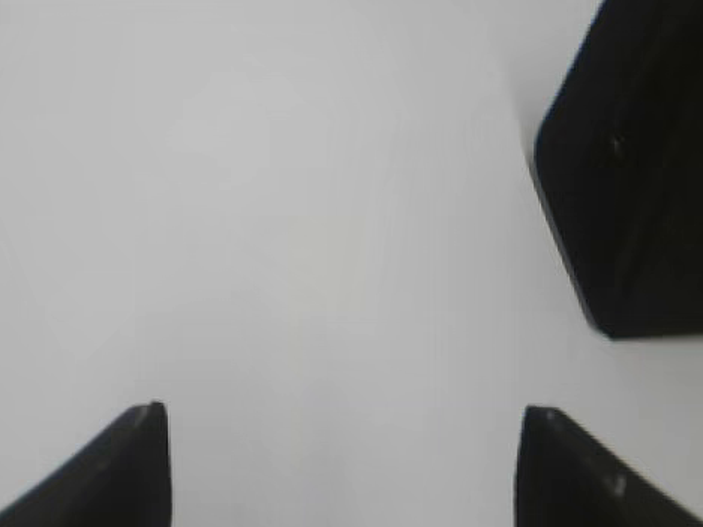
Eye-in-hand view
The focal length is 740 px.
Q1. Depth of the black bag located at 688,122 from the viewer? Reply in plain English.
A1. The camera sees the black bag located at 688,122 at a depth of 32.6 cm.

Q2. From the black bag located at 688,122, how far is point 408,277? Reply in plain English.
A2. The straight-line distance between the black bag located at 688,122 and point 408,277 is 16.7 cm.

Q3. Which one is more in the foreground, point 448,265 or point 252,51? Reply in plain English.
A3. Comparing point 448,265 and point 252,51, the smaller distance from the camera belongs to point 448,265.

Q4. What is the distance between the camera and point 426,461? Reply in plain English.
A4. Measured from the camera, point 426,461 is 35.4 cm away.

